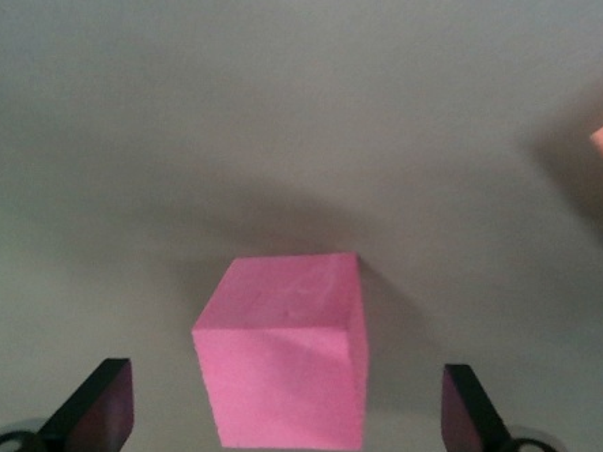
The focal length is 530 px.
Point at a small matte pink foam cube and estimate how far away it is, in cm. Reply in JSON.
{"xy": [279, 334], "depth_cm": 18.6}
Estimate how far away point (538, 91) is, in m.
0.21
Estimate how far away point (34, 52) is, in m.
0.23
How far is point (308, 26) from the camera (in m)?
0.21
